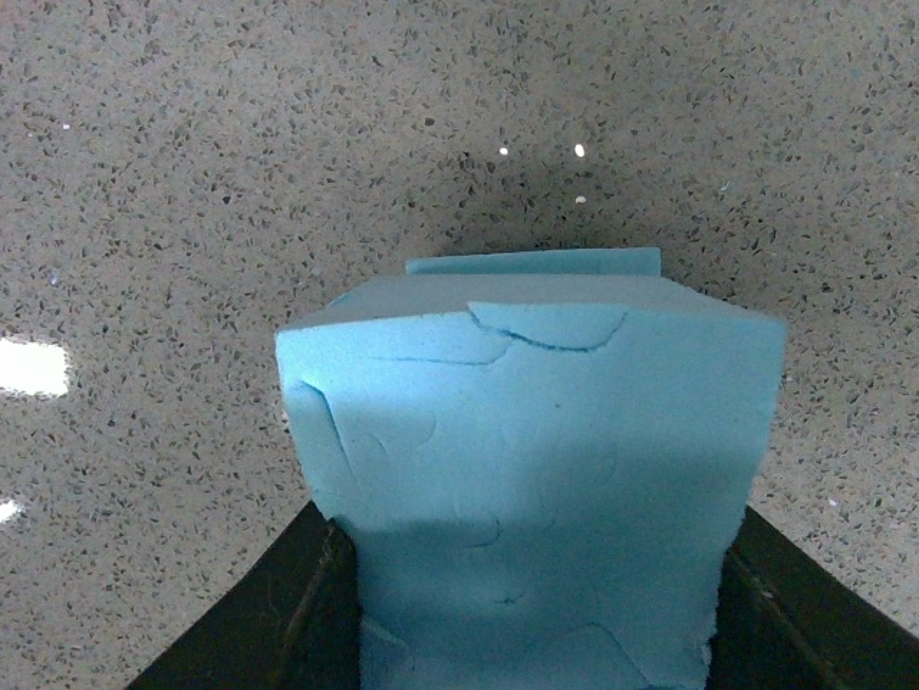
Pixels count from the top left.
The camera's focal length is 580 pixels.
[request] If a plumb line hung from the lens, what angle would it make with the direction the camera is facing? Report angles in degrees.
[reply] ~7°.
